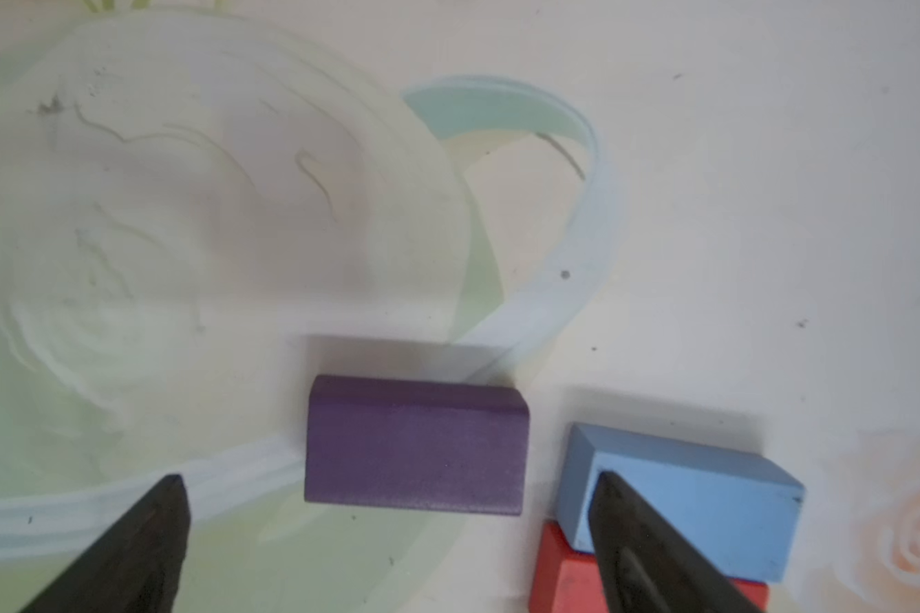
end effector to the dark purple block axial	1.1 inches
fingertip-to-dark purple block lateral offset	Right by 0.2 inches
